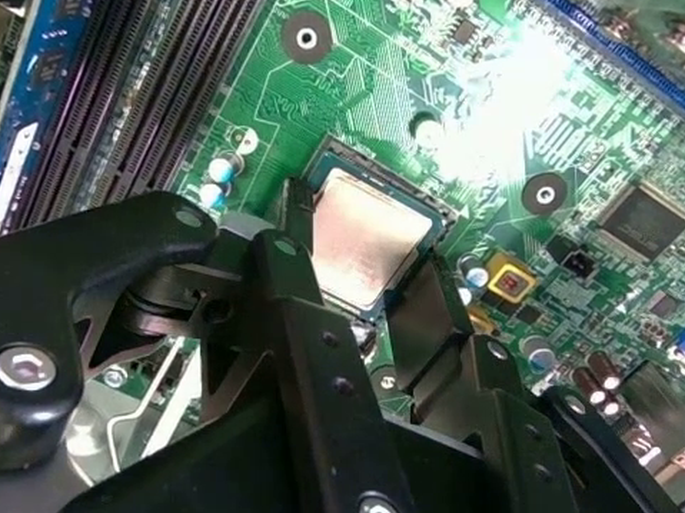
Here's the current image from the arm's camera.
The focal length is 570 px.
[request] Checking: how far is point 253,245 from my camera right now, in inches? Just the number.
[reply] 4.6
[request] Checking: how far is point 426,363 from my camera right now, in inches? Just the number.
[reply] 5.2
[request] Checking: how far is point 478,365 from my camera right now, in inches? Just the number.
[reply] 4.6
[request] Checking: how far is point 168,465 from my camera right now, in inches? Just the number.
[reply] 2.5
